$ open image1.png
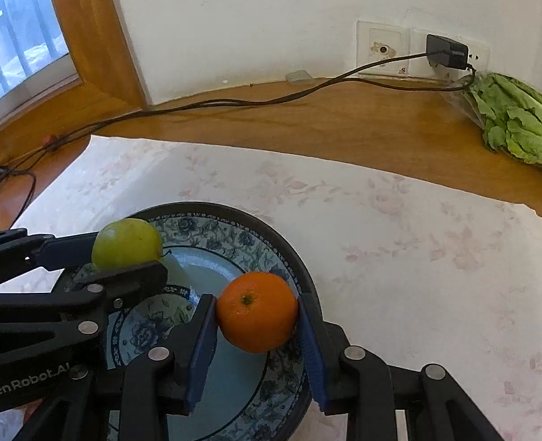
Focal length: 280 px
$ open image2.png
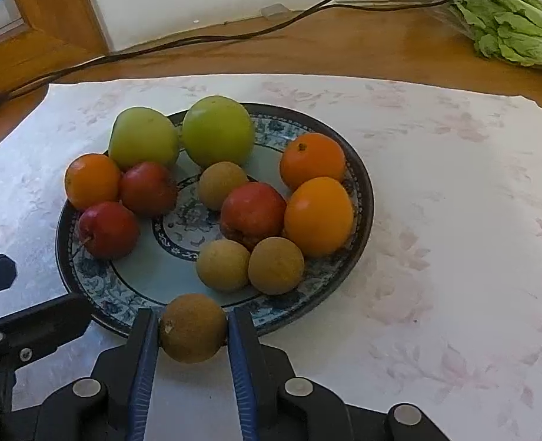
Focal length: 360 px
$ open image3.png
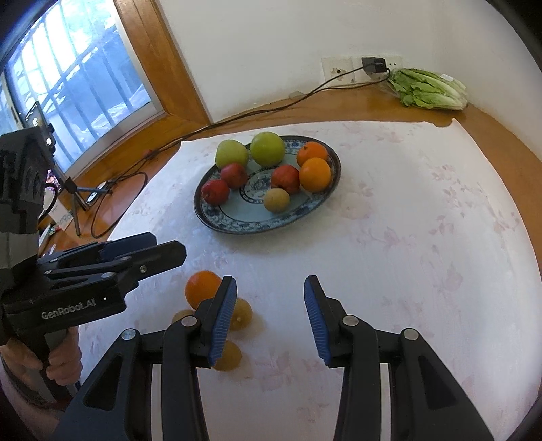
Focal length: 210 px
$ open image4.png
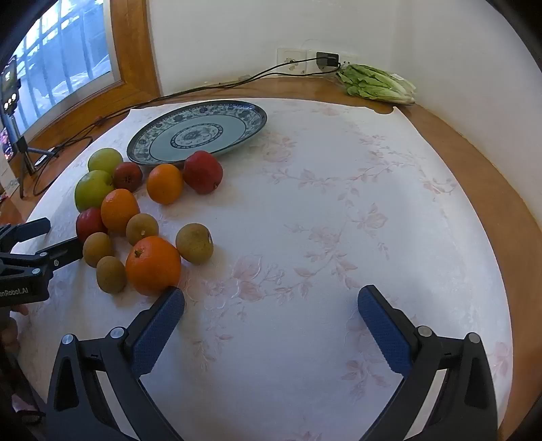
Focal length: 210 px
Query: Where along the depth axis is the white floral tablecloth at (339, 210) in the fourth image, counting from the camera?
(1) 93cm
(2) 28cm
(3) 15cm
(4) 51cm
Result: 3
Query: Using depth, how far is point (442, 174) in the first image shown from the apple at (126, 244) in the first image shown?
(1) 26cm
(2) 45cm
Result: 1
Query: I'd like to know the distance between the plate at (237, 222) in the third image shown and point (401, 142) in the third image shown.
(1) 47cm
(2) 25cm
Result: 2
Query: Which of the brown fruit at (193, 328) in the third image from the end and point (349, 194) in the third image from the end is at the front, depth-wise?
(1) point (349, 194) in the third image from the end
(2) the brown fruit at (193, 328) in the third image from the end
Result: 2
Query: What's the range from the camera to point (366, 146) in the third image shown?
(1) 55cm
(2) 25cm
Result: 2
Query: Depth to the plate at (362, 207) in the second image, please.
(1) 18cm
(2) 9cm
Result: 1
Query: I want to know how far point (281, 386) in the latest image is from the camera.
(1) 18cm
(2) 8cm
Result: 2
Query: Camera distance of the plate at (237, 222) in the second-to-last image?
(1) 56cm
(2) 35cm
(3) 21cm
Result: 3
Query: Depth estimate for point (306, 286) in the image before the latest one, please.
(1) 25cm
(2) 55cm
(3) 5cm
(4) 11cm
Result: 4
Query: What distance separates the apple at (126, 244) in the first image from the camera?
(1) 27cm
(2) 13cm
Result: 2
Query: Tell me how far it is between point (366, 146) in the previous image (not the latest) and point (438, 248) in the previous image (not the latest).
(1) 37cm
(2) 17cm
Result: 2
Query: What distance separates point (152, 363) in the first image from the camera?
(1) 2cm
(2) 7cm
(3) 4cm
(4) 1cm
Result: 2
